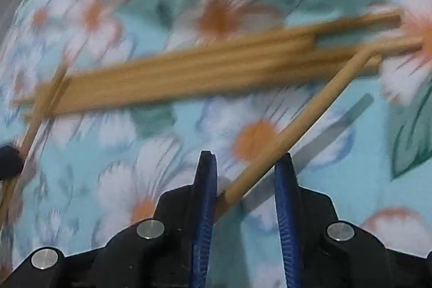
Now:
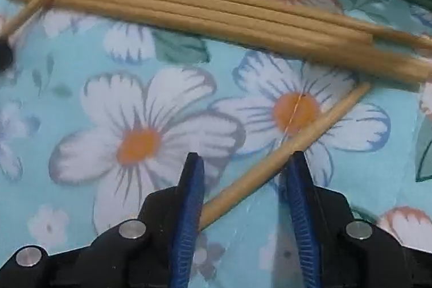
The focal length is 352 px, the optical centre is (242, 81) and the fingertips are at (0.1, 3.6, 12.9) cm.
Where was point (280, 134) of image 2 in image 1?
[245, 164]
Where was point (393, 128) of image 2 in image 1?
[356, 127]
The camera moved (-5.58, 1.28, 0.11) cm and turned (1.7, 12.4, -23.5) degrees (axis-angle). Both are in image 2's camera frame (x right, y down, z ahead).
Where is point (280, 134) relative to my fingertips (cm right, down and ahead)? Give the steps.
Same point in image 1: (245, 164)
Lens distortion: small
With the camera's turn undone = (245, 164) rotated by (-1.7, -12.4, 23.5) degrees = (132, 156)
Parallax in x = 132 - 280 = -148 px
Pixels from centre = 132 - 242 = -110 px
Depth = (focal length · move right - pixels from centre · move ahead) / parallax = (352 · (-5.58) - (-110) · 0.11) / (-148) = (-1964.16 - (-12.1)) / (-148) = -1952.06 / (-148) = 13.2 cm
Right of the camera = (x - centre x) · depth / focal length = (280 - 242) · 13.2 / 352 = 1.4 cm
Down from the camera = (y - centre y) · depth / focal length = (134 - 81) · 13.2 / 352 = 2.0 cm
From the fingertips = (right, down, depth) - fingertips = (1.4, 2.0, 13.2) - (0.1, 3.6, 12.9) = (1.3, -1.6, 0.3) cm
Would closing now pinch that exact spot? maybe
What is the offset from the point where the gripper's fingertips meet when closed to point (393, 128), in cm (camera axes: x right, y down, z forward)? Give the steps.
Same point in image 1: (356, 127)
Lens distortion: large, but it has little effect on this depth
With the camera's turn undone = (356, 127) rotated by (-1.7, -12.4, 23.5) degrees = (250, 161)
Parallax in x = 250 - 393 = -143 px
Pixels from centre = 250 - 242 = 8 px
Depth = (focal length · move right - pixels from centre · move ahead) / parallax = (352 · (-5.58) - 8 · 0.11) / (-143) = (-1964.16 - 0.88) / (-143) = -1965.04 / (-143) = 13.7 cm
Right of the camera ≈ 6.3 cm
Down from the camera ≈ 2.0 cm
From the fingertips = (right, down, depth) - fingertips = (6.3, 2.0, 13.7) - (0.1, 3.6, 12.9) = (6.2, -1.6, 0.8) cm
Would closing now pinch that exact spot? no
